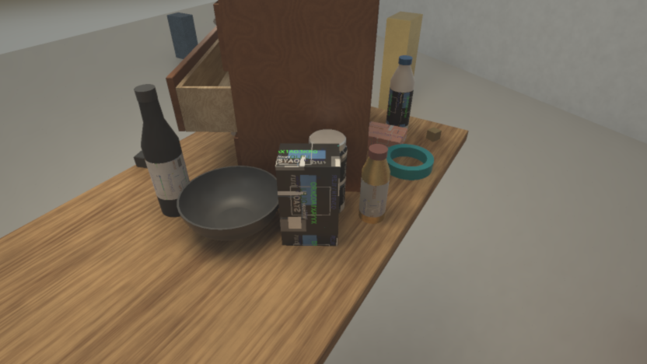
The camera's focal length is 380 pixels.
Let me know the depth of the bowl seen at (229, 202). No need to be exact. Reply in plain English.
Estimated at 70 centimeters.
Let me know the depth of the bottle seen at (161, 151). No need to be exact. Reply in plain English.
Estimated at 60 centimeters.
Let me know the depth of pixel (414, 316). No need to be exact. Reply in plain English.
Estimated at 144 centimeters.
Let me know the depth of pixel (491, 306). No need to be exact. Reply in plain English.
Estimated at 147 centimeters.
Let me know the depth of pixel (407, 67). No need to be exact. Reply in plain English.
Estimated at 85 centimeters.
Let me know the depth of pixel (231, 146). No need to be exact. Reply in plain English.
Estimated at 88 centimeters.
I'd like the distance from the camera to pixel (349, 49). No need to be exact. Reply in plain English.
Looks like 58 centimeters.
Depth-wise, which is further back, pixel (393, 56) or pixel (436, 261)? Reply in plain English.
Pixel (393, 56) is further.
